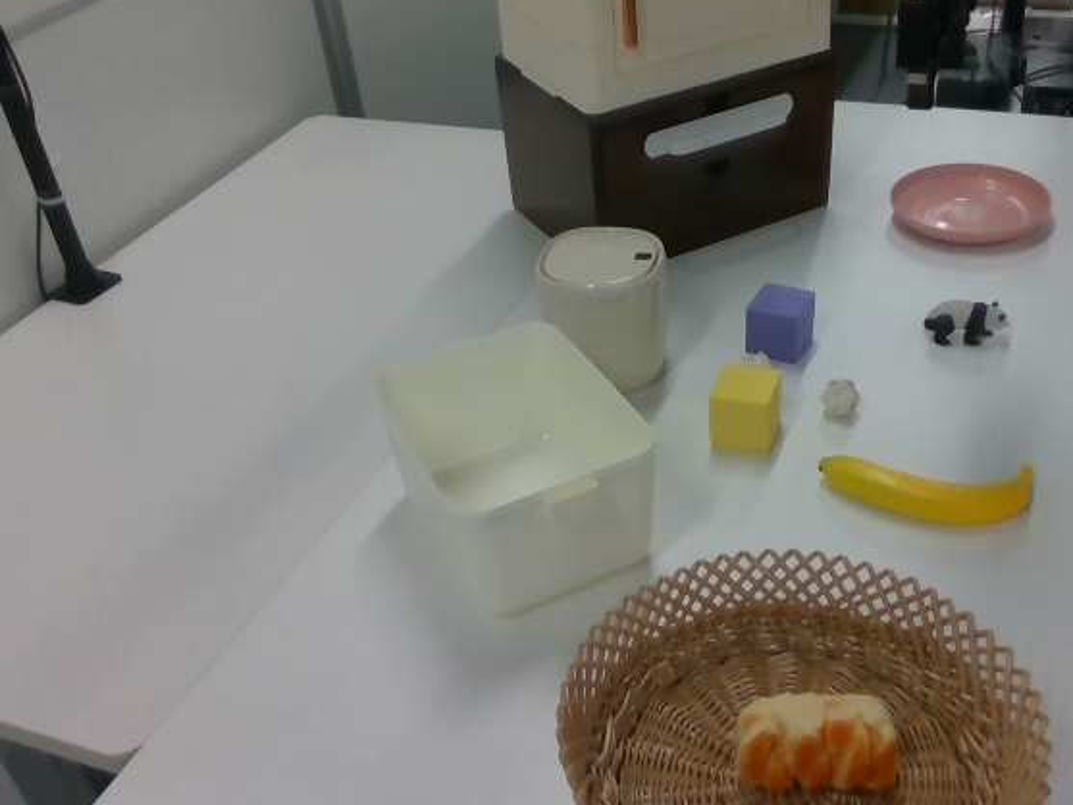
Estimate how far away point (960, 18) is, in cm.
104.8
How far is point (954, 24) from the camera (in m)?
1.061
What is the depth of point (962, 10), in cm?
103.5
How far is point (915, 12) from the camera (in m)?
0.956
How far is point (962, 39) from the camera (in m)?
1.065
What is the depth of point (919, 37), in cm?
96.4
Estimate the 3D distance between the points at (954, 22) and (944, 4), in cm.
7.9
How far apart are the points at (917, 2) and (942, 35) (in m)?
0.047
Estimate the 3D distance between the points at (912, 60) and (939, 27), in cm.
3.9
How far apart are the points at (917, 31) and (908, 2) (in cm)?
2.4
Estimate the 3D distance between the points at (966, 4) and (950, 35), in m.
0.046
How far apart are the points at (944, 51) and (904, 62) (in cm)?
12.2
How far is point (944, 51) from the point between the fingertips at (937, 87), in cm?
4.7
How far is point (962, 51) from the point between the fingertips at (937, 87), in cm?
4.8
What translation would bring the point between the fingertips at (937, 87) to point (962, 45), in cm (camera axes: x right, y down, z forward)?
2.6, -4.2, 1.1
